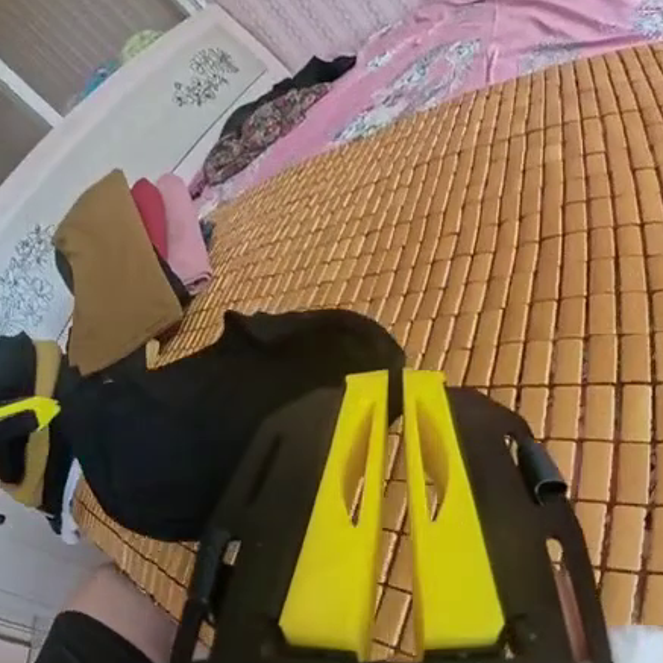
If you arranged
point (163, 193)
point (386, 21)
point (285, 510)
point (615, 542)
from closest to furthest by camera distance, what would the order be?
point (285, 510), point (615, 542), point (163, 193), point (386, 21)

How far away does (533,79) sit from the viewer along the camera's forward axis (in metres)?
0.542

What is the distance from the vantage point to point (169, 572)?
16.67 inches

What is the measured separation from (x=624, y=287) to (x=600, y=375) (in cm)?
7.9

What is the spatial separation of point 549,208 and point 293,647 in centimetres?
42.0

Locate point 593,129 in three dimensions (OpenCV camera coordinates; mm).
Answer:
(286, -236, 394)

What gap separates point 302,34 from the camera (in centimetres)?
168.3

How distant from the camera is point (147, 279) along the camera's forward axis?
0.738m

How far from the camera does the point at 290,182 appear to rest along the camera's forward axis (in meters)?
0.861

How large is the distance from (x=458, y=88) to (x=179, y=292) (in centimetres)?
61.3

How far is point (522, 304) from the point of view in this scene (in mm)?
328

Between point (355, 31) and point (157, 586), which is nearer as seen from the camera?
point (157, 586)

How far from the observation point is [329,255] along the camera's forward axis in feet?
1.897

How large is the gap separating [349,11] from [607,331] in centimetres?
186.7

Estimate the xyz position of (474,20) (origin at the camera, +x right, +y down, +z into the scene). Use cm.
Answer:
(33.7, -81.5, 90.5)

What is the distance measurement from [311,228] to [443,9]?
3.430 feet

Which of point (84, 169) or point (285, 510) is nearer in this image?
point (285, 510)

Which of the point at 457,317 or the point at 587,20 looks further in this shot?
the point at 587,20

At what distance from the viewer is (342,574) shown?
6.3 centimetres

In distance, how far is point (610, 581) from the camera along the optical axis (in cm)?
17.6

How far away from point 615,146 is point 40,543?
1.807 metres

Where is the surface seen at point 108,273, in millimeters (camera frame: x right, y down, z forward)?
(-415, -112, 743)

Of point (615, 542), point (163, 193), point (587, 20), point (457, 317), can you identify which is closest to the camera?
point (615, 542)
